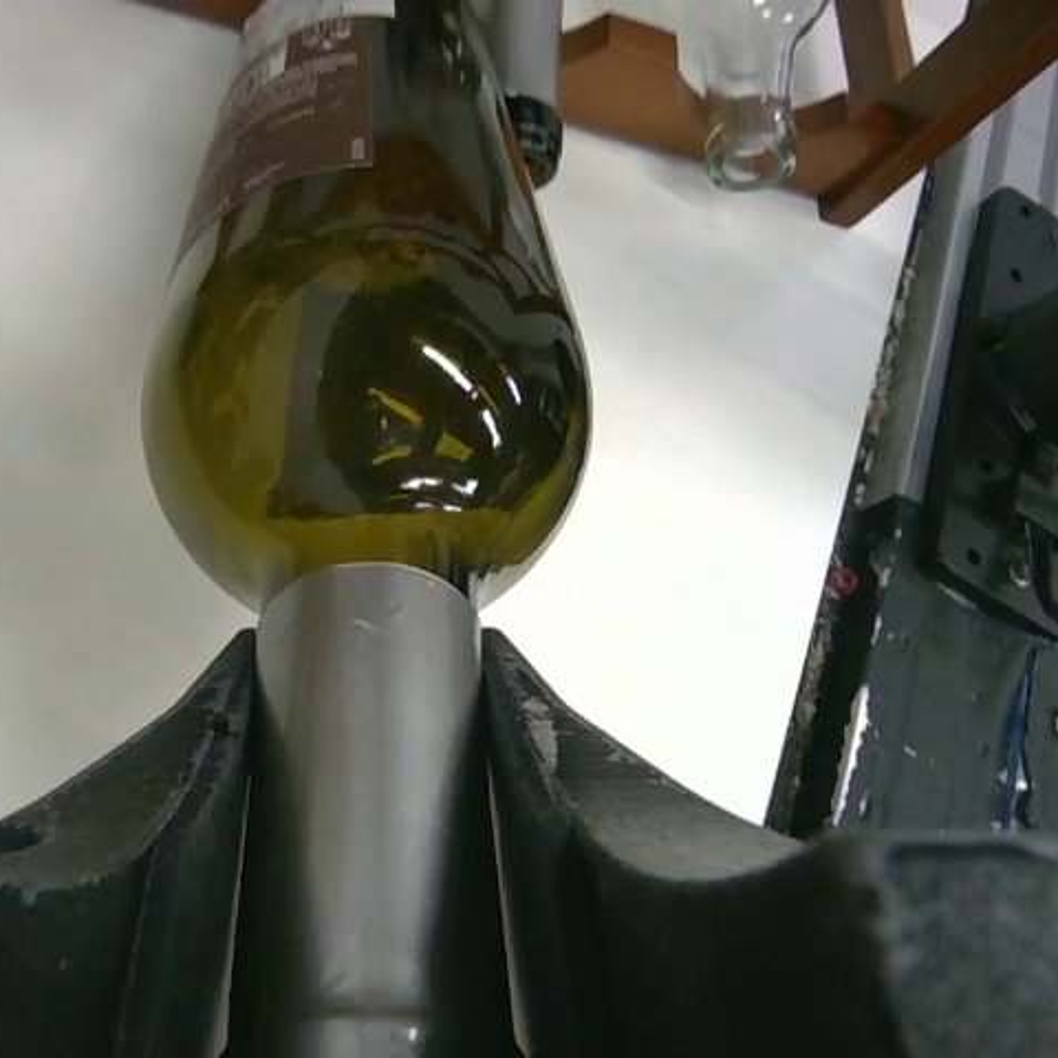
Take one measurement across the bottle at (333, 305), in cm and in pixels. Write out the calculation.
Real span ≈ 6.5 cm
Endpoints: (166, 305), (567, 305)
Span in pixels = 567 − 166 = 401 px
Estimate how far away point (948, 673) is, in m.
0.318
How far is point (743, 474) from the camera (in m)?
0.322
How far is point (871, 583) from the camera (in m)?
0.324
